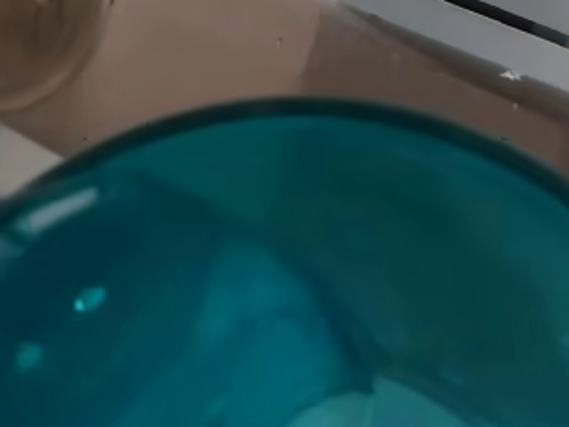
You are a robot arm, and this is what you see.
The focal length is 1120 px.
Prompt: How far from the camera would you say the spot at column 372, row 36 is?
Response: 236 millimeters

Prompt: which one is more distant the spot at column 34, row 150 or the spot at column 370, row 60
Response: the spot at column 34, row 150

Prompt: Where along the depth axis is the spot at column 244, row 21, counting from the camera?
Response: 248 millimeters

